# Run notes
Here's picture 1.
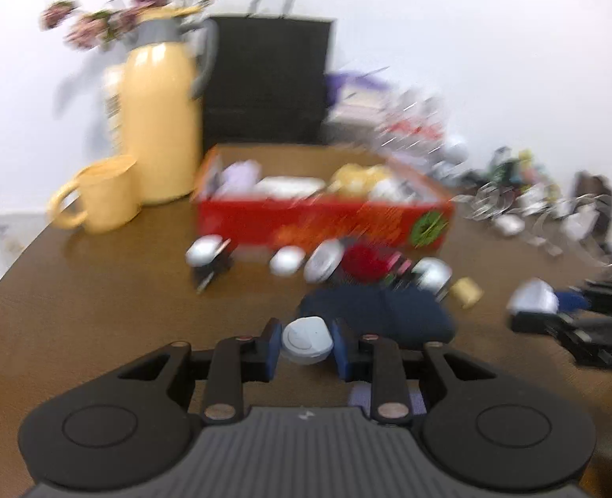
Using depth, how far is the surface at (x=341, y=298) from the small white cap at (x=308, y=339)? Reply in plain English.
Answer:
Straight-line distance, the surface at (x=341, y=298) to the small white cap at (x=308, y=339): 11.7 cm.
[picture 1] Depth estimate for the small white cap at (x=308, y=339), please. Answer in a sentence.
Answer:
The small white cap at (x=308, y=339) has a depth from the camera of 13.5 cm.
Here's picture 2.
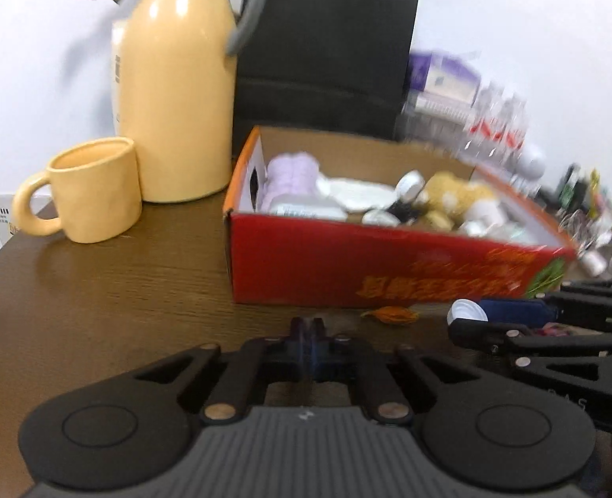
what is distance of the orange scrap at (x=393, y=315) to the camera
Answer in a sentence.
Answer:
The orange scrap at (x=393, y=315) lies at roughly 19.6 cm from the camera.
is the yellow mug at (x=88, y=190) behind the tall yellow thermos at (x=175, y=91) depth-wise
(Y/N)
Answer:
N
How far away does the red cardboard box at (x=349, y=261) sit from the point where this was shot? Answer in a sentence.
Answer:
The distance between the lens and the red cardboard box at (x=349, y=261) is 17.7 cm.
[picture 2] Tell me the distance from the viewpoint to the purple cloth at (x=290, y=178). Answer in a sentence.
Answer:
In camera coordinates, the purple cloth at (x=290, y=178) has a depth of 27.3 cm.
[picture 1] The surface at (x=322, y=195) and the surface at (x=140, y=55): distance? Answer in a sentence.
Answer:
A straight line from the surface at (x=322, y=195) to the surface at (x=140, y=55) would be 37.0 cm long.
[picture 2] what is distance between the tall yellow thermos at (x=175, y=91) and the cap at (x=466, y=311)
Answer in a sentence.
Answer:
From the tall yellow thermos at (x=175, y=91) to the cap at (x=466, y=311) it is 30.3 cm.
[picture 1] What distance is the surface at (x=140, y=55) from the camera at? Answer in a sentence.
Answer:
Looking through the camera, the surface at (x=140, y=55) is about 30.9 cm away.
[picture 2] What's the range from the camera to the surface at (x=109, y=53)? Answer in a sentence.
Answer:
The camera sees the surface at (x=109, y=53) at a depth of 39.7 cm.
